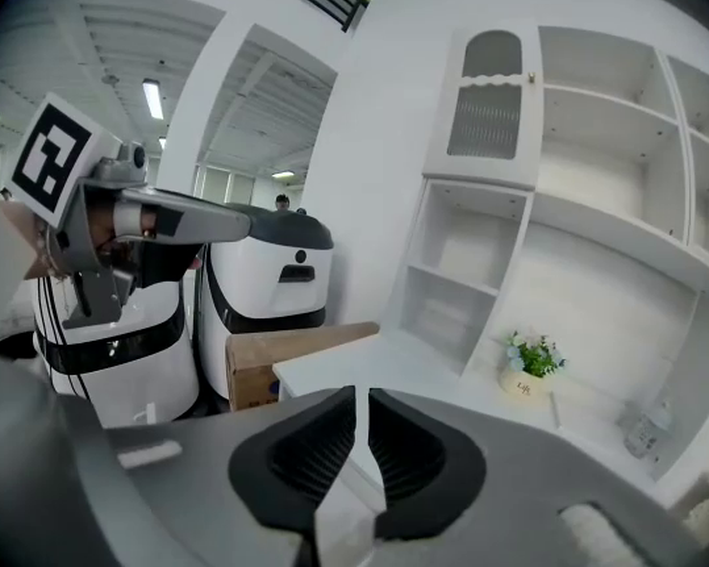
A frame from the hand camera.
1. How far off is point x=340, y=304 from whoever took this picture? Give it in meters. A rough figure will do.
About 1.11 meters from the camera.
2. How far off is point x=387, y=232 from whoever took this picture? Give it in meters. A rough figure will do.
About 0.88 meters from the camera.
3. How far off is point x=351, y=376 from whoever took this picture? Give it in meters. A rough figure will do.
About 0.39 meters from the camera.
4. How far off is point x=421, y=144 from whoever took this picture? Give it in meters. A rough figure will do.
About 0.74 meters from the camera.
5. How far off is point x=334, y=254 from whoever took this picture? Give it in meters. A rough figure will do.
About 1.14 meters from the camera.
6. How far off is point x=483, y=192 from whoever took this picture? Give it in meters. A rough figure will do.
About 0.42 meters from the camera.
